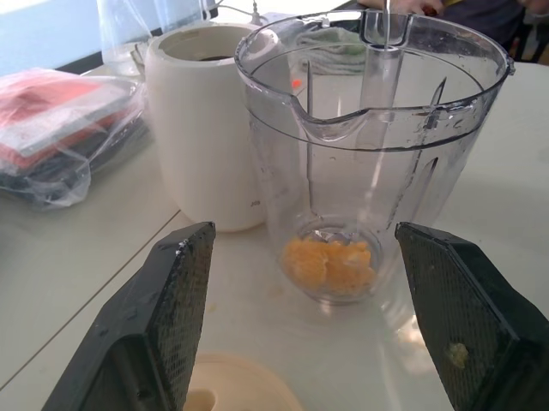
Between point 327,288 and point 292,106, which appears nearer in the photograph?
point 292,106

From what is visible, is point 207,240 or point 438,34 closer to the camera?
point 207,240

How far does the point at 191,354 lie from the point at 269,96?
0.098m

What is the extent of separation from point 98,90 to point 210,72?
10.08 inches

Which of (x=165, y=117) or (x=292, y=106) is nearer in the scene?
(x=292, y=106)

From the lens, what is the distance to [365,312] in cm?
25.9

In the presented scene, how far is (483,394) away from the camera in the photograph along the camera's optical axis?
2.44 inches

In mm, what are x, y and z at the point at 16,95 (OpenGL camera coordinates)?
(-310, 135, -405)

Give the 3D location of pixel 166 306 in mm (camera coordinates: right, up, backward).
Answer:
(-19, -18, -62)

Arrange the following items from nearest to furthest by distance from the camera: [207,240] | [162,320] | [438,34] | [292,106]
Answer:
[162,320] → [207,240] → [292,106] → [438,34]

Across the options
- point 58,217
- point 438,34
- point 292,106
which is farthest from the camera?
point 58,217

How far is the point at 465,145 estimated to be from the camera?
141 mm

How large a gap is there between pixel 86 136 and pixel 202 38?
17.1 cm

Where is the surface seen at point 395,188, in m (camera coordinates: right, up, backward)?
(0.055, 0.008, -0.150)

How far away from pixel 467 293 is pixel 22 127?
43.7 cm

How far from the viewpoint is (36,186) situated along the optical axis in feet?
1.085

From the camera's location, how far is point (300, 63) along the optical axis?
0.222m

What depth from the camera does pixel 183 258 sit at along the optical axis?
72 millimetres

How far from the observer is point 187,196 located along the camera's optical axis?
294 mm

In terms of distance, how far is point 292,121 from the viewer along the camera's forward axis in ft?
0.424

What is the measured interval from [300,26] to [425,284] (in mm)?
184

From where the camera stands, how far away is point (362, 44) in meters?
0.216
